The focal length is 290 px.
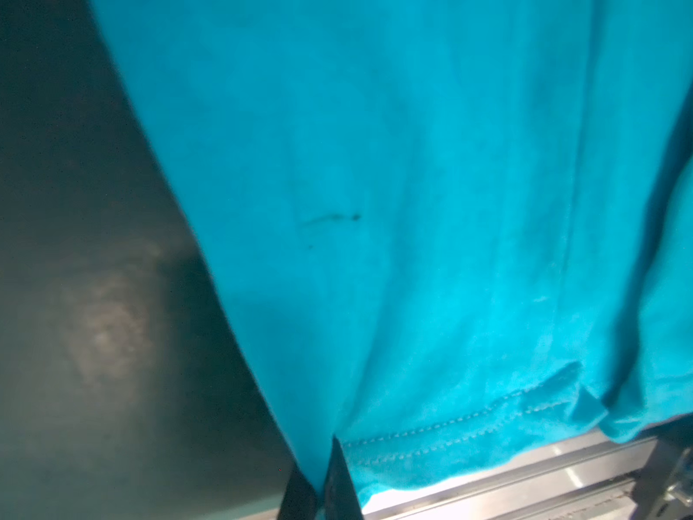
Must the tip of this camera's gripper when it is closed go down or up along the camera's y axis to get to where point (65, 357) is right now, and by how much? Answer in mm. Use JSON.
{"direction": "up", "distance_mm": 32}

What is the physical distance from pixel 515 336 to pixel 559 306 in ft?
0.05

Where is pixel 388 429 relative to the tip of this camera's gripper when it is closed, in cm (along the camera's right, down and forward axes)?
(2.4, 0.2, 1.1)

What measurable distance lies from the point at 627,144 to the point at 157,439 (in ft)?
0.48

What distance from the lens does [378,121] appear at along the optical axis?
0.06 meters

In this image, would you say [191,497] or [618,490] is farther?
[618,490]

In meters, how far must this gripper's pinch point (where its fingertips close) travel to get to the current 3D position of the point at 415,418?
0.04

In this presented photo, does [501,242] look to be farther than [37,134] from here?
Yes

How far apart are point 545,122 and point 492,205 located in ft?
0.07

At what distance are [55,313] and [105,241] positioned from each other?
0.064 ft

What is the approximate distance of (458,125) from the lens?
0.07 metres

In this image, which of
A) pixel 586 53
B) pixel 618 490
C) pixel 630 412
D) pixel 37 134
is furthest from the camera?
pixel 618 490

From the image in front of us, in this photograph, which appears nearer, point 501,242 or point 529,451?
point 501,242

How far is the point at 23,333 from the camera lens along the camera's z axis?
5.6 centimetres

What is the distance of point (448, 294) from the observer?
8.3cm

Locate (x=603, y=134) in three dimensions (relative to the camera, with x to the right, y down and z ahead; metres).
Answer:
(0.062, -0.028, 0.078)

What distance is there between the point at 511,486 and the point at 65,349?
7.29 inches

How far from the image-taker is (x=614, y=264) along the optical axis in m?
0.10

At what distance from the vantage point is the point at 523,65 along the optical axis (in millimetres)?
66

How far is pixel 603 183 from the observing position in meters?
0.08

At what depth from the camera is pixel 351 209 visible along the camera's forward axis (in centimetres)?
6.6

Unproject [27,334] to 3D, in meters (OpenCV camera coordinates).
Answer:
(-0.069, 0.015, 0.056)

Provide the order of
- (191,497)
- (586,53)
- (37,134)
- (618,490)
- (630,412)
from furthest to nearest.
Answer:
(618,490) > (630,412) > (191,497) > (586,53) > (37,134)

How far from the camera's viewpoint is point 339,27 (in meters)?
0.05

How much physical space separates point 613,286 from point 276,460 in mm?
122

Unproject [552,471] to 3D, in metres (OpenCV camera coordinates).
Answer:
(0.100, 0.097, 0.150)

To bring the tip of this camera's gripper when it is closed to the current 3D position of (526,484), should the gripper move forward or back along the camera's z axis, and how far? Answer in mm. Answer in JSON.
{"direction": "forward", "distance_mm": 56}
